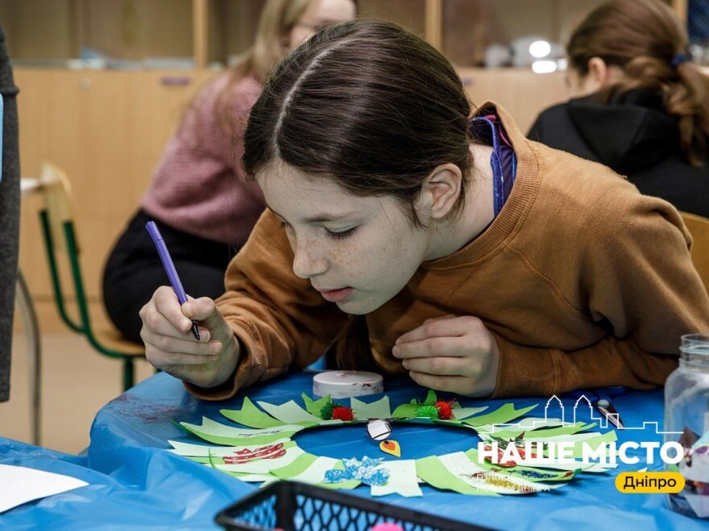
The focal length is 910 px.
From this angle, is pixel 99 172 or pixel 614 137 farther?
pixel 99 172

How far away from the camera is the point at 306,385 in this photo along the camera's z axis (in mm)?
1118

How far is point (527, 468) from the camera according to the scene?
0.76 meters

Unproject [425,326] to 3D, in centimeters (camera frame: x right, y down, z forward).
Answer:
(8, 7, 104)

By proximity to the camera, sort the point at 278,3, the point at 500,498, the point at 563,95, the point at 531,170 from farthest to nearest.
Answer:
the point at 563,95 > the point at 278,3 > the point at 531,170 > the point at 500,498

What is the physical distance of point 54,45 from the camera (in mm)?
3995

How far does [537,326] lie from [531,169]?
190mm

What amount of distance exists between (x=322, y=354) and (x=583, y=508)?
1.96ft

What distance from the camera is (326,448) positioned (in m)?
0.85

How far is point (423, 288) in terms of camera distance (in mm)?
1104

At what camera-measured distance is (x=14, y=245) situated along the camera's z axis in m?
1.20

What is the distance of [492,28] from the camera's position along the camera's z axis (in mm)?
3838

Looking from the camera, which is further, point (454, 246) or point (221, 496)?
point (454, 246)

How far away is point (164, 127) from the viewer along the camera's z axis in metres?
3.76

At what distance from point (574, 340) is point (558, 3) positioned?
118 inches

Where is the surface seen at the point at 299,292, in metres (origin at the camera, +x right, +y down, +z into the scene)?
(-0.07, 0.04, 1.18)

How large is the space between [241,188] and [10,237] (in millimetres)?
895

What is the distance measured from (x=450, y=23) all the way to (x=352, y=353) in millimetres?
2836

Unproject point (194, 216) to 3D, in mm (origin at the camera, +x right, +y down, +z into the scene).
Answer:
(-370, -114, 2103)

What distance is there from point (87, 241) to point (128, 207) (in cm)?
24

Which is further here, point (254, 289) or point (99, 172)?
point (99, 172)

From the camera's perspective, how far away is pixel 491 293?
1071 mm

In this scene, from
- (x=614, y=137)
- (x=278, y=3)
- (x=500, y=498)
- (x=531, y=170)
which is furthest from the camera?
(x=278, y=3)
